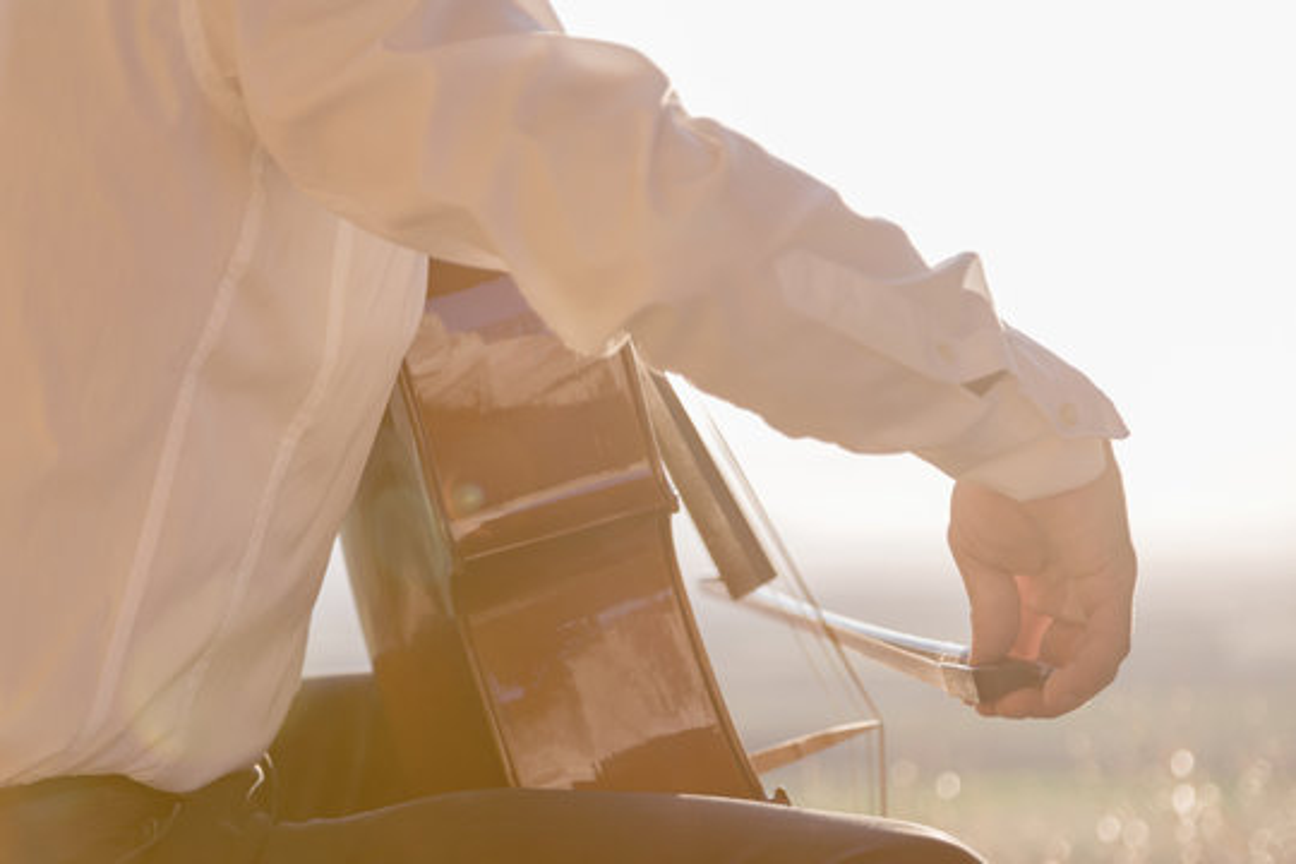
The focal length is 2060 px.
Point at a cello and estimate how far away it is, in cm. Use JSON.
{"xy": [567, 570], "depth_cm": 112.1}
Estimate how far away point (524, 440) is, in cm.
113.5
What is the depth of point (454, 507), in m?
1.112
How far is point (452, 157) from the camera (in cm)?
75.6
